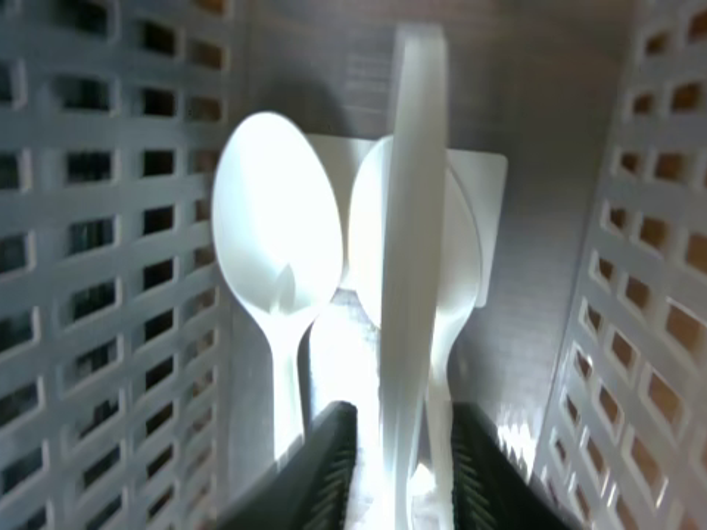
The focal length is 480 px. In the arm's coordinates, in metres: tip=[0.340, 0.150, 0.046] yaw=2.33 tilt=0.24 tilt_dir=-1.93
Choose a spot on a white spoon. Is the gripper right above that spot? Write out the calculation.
White spoon: at (276, 215)
Going straight down, the gripper lands at: (420, 337)
Offset right in the image ≈ -0.041 m
Offset up in the image ≈ 0.038 m
Image right, in the arm's axes = (cos(yaw), sin(yaw)) = (cos(2.33), sin(2.33)) = (-0.688, 0.725)
Image up, in the arm's axes = (-sin(yaw), cos(yaw)) = (-0.725, -0.688)
Move = offset right · image right + offset up · image up = -0.041 · (-0.688, 0.725) + 0.038 · (-0.725, -0.688) = (0.001, -0.056) m
Goal = tip + move = (0.340, 0.150) + (0.001, -0.056) = (0.341, 0.094) m
Distance to move = √(0.001² + (-0.056)²) = 0.056 m
Lined up (within 0.02 m)? 0.056 ≥ 0.02, so no
